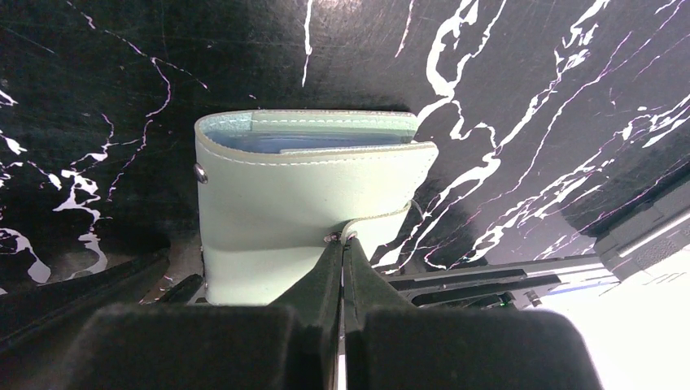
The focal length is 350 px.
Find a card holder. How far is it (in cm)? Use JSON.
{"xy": [293, 203], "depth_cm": 12.1}
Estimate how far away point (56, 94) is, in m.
0.086
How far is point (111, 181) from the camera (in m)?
0.110
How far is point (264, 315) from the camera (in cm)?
3.3
